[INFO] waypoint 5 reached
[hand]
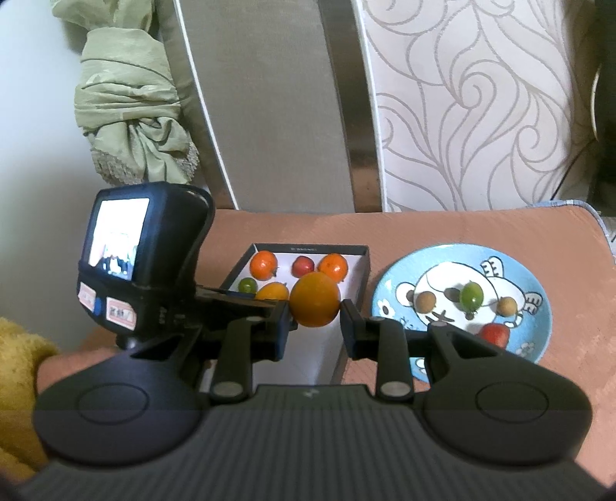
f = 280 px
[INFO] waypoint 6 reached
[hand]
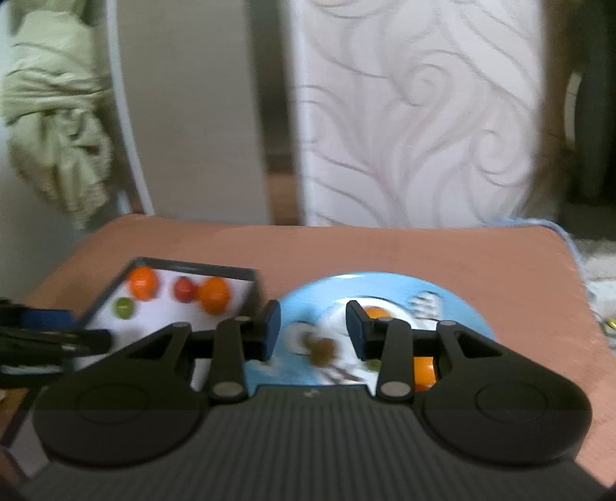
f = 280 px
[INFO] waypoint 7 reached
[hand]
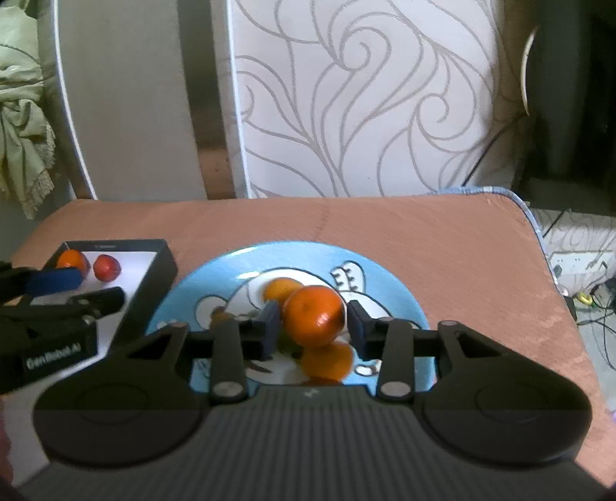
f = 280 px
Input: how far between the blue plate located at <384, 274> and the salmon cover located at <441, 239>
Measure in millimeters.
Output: 130 millimetres
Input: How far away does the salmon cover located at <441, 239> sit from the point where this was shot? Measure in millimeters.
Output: 313 millimetres
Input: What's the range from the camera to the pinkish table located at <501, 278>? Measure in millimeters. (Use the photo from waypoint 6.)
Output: 297 millimetres
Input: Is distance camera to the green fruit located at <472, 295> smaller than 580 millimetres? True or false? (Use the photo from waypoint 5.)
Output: true
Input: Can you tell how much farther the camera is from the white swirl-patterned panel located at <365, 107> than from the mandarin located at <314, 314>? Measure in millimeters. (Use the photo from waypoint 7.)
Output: 282 millimetres
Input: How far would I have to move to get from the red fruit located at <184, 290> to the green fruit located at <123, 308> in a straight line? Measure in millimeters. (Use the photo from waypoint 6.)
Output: 81 millimetres
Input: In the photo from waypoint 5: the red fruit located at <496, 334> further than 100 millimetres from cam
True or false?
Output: true
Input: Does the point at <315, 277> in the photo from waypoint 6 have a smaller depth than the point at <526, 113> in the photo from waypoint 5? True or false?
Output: true
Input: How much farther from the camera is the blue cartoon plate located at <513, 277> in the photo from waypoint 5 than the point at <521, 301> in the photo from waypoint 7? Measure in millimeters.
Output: 57 millimetres
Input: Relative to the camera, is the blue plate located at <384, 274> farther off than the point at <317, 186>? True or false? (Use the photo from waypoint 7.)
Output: false
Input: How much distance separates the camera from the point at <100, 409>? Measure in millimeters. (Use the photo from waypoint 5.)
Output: 39 millimetres
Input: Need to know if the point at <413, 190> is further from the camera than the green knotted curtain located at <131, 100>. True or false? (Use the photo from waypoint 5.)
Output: true
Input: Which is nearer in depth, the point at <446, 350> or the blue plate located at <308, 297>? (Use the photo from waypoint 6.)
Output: the point at <446, 350>
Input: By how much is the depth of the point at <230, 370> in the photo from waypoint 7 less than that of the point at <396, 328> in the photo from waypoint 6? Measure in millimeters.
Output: 25 millimetres
